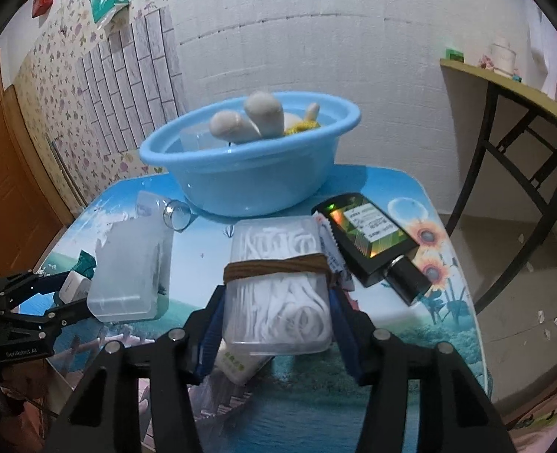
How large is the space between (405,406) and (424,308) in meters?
0.125

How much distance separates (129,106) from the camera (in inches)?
29.01

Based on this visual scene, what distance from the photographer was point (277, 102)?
137 mm

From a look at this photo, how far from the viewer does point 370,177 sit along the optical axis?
28.0 centimetres

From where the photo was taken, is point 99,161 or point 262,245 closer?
point 262,245

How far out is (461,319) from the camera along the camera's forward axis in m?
0.122

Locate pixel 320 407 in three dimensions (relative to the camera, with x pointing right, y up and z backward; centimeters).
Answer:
(2.5, -10.6, -10.2)

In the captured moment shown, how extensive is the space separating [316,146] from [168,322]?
0.191 meters

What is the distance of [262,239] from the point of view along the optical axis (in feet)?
0.443

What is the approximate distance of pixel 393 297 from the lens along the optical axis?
0.496ft

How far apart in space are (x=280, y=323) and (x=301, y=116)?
0.981ft

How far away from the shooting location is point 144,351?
65mm

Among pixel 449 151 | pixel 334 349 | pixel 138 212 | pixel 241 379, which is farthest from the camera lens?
pixel 449 151

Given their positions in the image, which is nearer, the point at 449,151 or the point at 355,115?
the point at 355,115

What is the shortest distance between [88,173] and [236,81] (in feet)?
3.761

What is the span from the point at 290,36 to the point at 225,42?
212 millimetres

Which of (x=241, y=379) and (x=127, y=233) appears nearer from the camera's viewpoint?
(x=241, y=379)

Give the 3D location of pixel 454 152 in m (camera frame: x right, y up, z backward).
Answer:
(0.672, 0.285, -0.646)

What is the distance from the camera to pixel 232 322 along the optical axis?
0.104 metres

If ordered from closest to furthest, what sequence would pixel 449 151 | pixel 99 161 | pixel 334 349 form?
1. pixel 334 349
2. pixel 449 151
3. pixel 99 161

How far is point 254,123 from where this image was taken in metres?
0.144

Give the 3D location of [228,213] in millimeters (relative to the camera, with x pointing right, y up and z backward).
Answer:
(-51, 14, -230)

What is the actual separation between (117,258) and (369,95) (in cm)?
76.7
